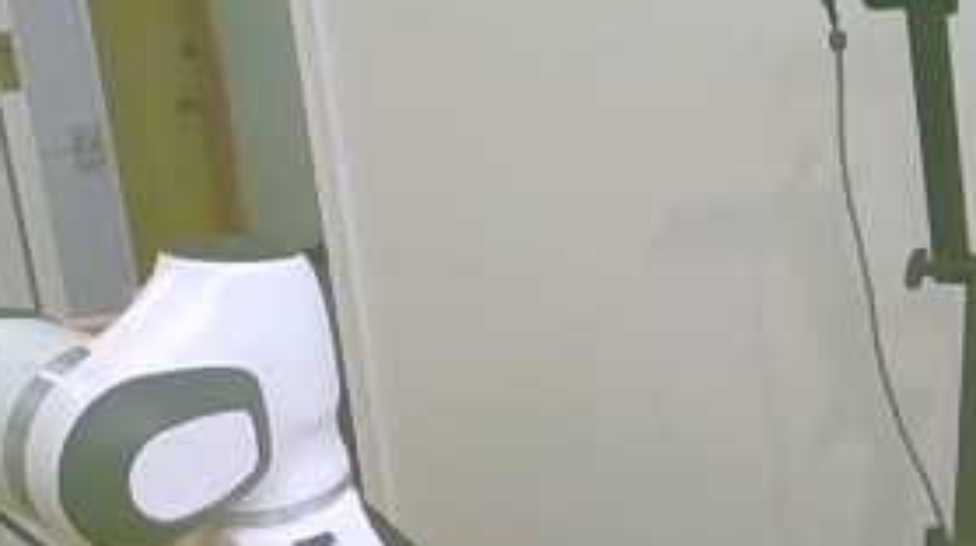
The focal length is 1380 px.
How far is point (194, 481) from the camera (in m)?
0.629
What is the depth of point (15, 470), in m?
0.631
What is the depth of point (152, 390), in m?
0.617
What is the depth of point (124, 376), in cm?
61.9
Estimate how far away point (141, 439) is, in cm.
60.6
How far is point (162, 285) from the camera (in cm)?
65.9
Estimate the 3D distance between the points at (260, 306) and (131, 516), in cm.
11.8
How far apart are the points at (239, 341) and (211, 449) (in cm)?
5.6
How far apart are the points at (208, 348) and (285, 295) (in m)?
0.047
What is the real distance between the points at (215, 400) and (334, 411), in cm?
8.8
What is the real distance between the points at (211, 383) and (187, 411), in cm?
2.2
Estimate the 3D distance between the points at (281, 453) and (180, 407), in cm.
8.0
